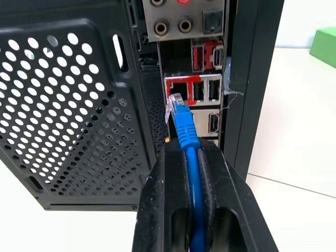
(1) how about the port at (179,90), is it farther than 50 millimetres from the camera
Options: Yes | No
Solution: Yes
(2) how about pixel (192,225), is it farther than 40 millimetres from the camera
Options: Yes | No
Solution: Yes
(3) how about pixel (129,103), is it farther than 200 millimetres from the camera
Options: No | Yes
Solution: No
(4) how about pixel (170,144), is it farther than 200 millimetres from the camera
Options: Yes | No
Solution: No
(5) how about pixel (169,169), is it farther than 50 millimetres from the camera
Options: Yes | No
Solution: Yes
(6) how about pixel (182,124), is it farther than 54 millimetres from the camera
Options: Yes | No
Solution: Yes
